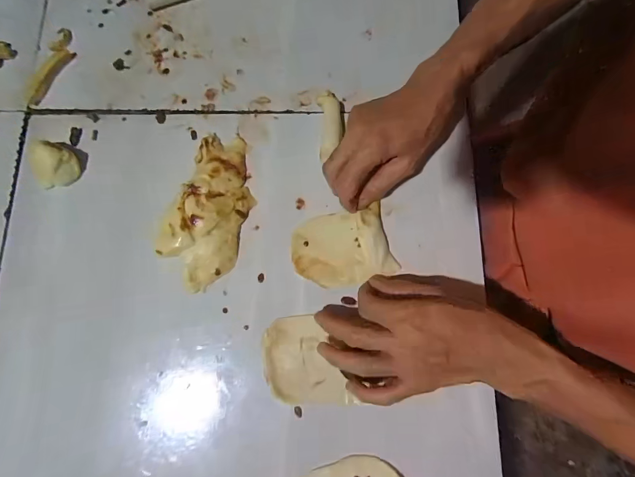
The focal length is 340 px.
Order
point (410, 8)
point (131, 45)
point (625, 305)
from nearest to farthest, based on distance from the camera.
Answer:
point (625, 305), point (131, 45), point (410, 8)

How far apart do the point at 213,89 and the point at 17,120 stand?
0.225m

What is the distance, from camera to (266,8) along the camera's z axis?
0.419m

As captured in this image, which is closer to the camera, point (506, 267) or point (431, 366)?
point (431, 366)

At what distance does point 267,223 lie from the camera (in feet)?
1.161

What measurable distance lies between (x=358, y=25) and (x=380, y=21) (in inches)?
1.22

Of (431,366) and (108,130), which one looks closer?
(431,366)

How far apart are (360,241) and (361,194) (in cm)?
4.9

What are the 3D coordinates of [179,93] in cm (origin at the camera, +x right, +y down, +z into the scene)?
(-15.6, -16.4, 38.0)

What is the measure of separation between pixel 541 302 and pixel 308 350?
22.5 centimetres

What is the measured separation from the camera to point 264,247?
0.353 meters

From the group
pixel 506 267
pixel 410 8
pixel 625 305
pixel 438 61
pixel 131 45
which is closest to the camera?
pixel 625 305

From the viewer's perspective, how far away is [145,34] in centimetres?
39.8

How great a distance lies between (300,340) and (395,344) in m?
0.100

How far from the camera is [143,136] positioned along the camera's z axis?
0.376 meters

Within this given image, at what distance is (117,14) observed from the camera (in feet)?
1.317

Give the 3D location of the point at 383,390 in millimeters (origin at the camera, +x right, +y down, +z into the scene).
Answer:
(55, 125, 275)

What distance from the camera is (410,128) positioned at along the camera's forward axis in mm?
293

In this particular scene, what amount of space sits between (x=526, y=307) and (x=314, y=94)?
31.7 cm

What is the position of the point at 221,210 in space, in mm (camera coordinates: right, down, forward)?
(-95, -27, 333)

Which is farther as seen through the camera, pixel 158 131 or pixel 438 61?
pixel 158 131

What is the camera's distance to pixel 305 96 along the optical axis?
379 mm

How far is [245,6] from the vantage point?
0.410m
